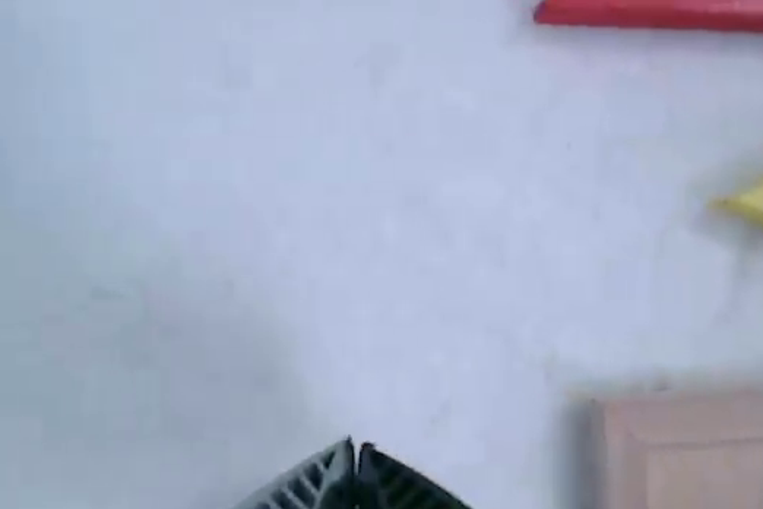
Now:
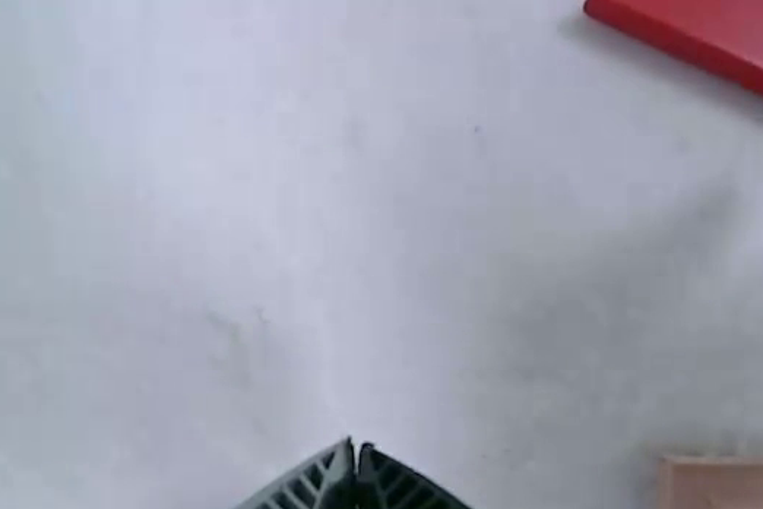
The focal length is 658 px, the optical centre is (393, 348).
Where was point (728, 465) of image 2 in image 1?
[660, 404]
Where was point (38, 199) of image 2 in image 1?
out of view
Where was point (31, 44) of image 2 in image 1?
out of view
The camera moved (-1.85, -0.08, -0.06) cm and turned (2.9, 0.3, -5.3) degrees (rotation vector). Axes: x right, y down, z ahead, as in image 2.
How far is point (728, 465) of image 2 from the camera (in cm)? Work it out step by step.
In image 1: (660, 404)
Lens distortion: small
With the camera's turn undone = (660, 404) rotated by (-2.9, -0.3, 5.3) degrees = (650, 462)
Shift in x = 650 - 728 = -78 px
Pixels from centre = 650 - 393 = 257 px
Depth = (focal length * move right - pixels from centre * move ahead) / shift = (658 * (-1.85) - 257 * (-0.06)) / (-78) = (-1217.3 - (-15.42)) / (-78) = -1201.88 / (-78) = 15.4 cm
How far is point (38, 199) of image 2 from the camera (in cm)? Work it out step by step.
In image 1: out of view, so can't triangulate
Depth by eye ≈ 15.1 cm
